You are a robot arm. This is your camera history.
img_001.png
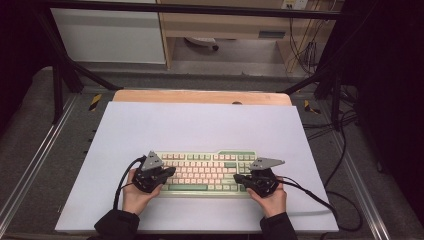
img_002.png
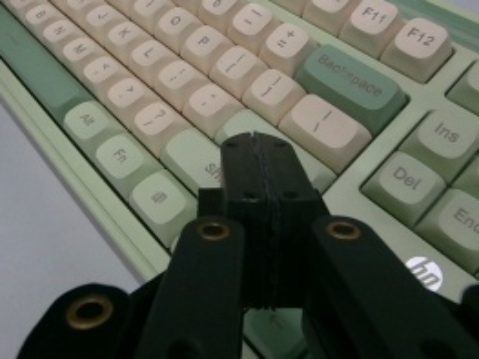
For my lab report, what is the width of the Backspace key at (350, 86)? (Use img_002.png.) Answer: 17 millimetres
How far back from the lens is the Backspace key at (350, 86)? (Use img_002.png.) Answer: 135 millimetres
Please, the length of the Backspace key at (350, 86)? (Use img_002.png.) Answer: 37 millimetres
